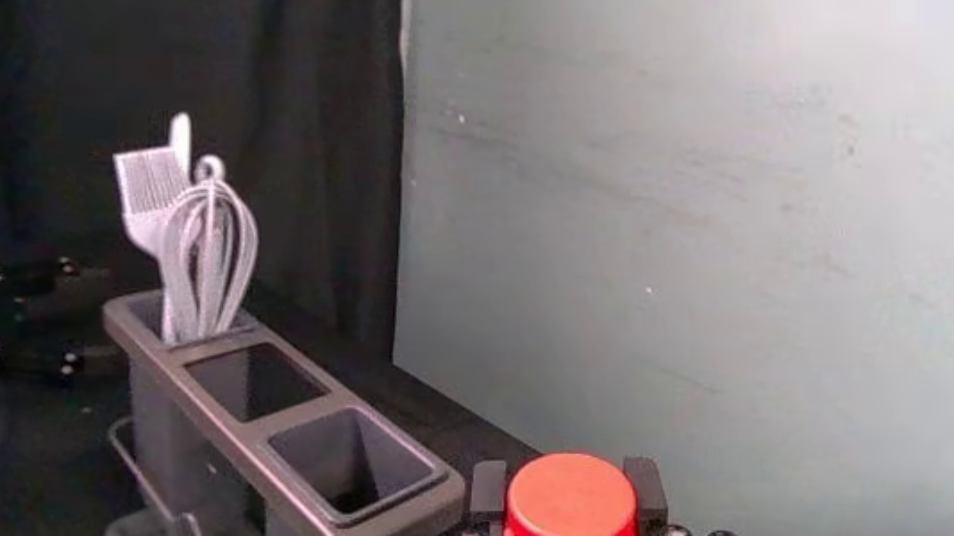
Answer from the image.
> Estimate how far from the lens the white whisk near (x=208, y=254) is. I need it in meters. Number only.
0.370
